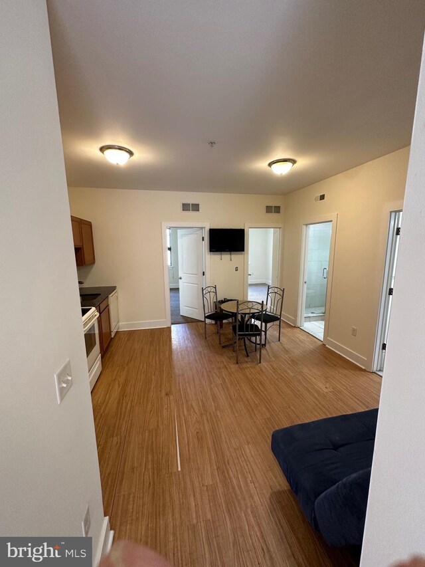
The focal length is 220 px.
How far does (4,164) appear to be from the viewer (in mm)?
605

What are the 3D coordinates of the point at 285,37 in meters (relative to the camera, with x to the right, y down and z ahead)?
(0.38, -1.27, 1.12)

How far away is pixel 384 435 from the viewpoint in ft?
2.14

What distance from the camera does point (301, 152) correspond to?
96.7 inches

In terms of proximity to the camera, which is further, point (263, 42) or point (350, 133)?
point (350, 133)

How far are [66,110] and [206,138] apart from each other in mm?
1156

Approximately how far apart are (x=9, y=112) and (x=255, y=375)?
10.0ft

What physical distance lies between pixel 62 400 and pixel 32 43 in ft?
4.29

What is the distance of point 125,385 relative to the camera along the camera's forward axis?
8.79 feet

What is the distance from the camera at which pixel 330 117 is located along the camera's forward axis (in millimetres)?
1773

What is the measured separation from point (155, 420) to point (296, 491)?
1376 millimetres

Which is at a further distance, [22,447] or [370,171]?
[370,171]

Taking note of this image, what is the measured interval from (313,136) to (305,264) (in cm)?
248

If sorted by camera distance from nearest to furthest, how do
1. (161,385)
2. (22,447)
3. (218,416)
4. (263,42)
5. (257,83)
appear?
1. (22,447)
2. (263,42)
3. (257,83)
4. (218,416)
5. (161,385)

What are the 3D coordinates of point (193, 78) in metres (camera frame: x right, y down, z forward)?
(-0.12, -1.30, 1.38)

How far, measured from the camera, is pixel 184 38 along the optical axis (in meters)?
1.12

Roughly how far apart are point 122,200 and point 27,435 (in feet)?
13.3

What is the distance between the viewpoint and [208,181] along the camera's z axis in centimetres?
359

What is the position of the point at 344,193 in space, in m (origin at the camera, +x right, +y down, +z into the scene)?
(1.91, -1.30, 3.13)

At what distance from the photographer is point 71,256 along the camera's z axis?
1.02 m

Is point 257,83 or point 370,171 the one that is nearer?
point 257,83

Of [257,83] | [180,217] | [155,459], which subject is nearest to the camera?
[257,83]

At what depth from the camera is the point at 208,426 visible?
81.3 inches
